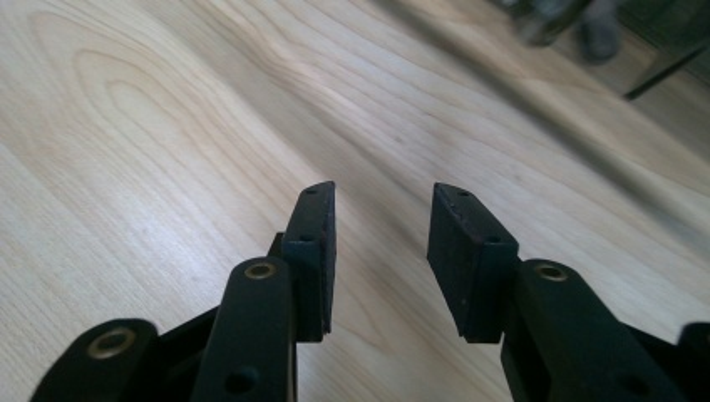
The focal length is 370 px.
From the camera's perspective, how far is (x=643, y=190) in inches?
5.37

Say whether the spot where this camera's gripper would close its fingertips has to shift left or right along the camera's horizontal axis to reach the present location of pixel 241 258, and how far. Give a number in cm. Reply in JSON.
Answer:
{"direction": "left", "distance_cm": 5.0}

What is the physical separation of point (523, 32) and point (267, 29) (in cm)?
10.8

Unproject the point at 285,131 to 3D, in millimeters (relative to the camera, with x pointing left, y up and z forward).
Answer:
(27, 27, 144)

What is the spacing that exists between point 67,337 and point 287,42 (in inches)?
5.48

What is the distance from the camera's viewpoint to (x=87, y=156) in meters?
0.144

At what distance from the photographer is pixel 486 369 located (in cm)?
12.4

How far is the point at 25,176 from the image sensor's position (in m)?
0.143

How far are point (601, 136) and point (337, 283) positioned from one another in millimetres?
117

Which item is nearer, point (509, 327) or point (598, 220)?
point (509, 327)

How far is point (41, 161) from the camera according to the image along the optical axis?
0.144m

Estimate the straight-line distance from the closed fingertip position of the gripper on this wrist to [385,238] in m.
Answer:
0.023

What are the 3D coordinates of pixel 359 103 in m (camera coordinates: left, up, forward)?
(-0.002, 0.039, 0.146)

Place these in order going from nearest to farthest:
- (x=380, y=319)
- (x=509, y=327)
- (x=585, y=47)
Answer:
(x=509, y=327) → (x=380, y=319) → (x=585, y=47)

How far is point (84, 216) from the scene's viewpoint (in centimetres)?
13.9

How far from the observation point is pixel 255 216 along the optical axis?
137 mm

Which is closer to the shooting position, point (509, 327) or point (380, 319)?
point (509, 327)

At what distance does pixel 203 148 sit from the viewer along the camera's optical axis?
0.470 feet

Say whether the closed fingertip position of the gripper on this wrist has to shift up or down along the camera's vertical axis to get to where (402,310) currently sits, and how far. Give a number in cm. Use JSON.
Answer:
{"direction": "down", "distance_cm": 3.2}

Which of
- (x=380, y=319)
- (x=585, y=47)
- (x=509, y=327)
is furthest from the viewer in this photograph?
(x=585, y=47)

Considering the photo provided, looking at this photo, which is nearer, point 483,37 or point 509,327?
point 509,327

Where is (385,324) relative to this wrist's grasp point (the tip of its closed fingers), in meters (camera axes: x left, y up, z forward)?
(-0.002, -0.037, 0.016)

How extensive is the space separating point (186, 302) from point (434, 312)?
3.50 inches

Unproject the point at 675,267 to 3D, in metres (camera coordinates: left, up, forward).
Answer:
(-0.116, -0.024, 0.131)

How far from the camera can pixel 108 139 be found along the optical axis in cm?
14.5

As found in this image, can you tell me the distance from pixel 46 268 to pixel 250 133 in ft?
0.299

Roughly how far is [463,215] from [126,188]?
12.7 centimetres
